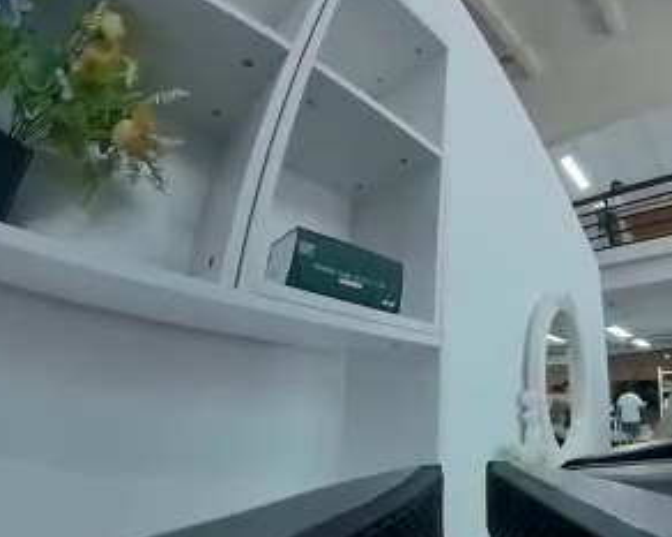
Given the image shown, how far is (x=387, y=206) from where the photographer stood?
64.7 centimetres

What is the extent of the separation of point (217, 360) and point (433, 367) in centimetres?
32.4

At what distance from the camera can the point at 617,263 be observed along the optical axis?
2.889m

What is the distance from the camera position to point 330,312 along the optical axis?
1.260ft

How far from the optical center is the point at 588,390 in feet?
3.953

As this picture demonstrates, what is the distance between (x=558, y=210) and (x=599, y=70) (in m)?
4.200

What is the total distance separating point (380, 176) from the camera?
644 millimetres

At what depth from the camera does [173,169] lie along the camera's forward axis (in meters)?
0.562

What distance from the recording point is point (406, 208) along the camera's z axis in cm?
59.8

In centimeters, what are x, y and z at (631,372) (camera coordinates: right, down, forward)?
(554.0, 198.6, 482.8)

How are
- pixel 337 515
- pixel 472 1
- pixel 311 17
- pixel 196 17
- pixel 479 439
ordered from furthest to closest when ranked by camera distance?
pixel 472 1, pixel 479 439, pixel 311 17, pixel 196 17, pixel 337 515

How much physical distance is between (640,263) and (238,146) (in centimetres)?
394.5

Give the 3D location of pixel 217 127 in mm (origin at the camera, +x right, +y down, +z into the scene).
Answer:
(-203, -229, 583)

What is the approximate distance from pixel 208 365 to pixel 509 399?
84.7 cm

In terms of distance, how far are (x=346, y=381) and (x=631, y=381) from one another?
7.099 metres

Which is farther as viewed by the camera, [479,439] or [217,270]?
[479,439]

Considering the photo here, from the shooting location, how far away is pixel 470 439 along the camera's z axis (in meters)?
0.777

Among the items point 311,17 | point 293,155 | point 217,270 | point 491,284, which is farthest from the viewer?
point 491,284

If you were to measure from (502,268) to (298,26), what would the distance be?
35.08 inches

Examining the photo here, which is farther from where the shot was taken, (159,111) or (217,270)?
(159,111)

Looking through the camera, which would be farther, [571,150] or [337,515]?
[571,150]

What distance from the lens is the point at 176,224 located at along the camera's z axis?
551mm

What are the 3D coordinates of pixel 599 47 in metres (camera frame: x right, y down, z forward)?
(3.417, -3.323, 3.551)
